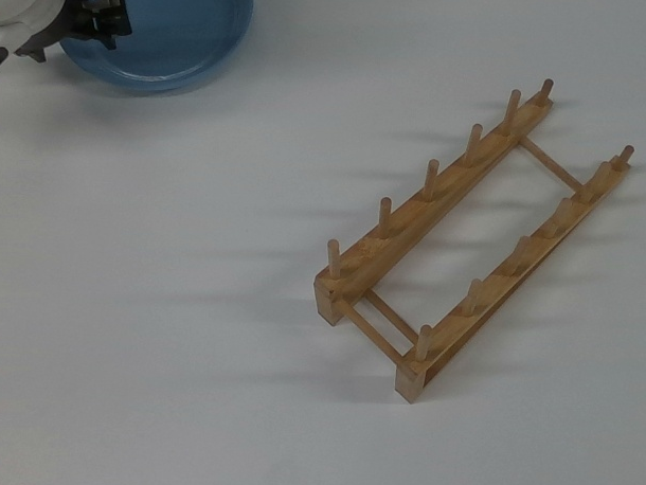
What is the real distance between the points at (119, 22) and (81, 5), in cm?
4.7
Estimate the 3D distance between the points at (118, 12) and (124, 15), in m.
0.007
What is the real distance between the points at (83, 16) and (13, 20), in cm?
11.9
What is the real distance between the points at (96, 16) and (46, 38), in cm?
10.6
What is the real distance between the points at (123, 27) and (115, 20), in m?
0.02
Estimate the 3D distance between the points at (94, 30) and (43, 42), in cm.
7.9
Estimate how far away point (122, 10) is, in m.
0.83
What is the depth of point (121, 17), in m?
0.84
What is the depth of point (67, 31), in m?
0.79
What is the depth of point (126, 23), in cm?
85.9
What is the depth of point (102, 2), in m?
0.83
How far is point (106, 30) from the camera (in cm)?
87.6
